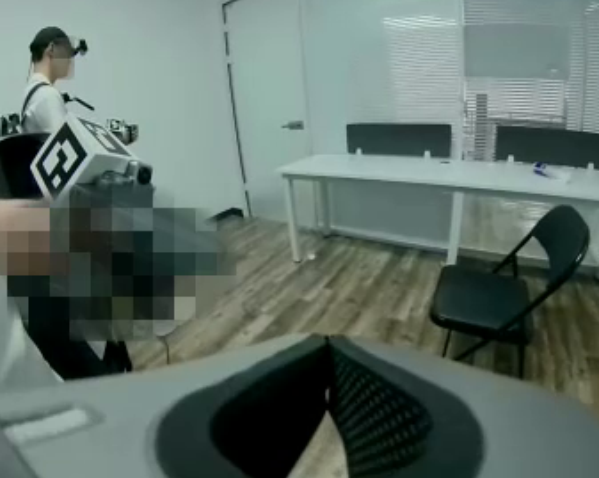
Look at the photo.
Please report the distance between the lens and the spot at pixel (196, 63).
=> 7.5 ft.
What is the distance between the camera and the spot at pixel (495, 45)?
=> 3.7 ft.
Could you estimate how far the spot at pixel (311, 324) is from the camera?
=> 5.0 ft.
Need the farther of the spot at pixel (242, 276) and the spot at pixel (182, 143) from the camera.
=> The spot at pixel (182, 143).
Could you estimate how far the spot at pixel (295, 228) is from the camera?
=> 6.6 ft.
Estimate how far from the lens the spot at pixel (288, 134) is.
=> 7.7 ft.
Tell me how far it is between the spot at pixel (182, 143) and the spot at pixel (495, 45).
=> 8.8 ft.
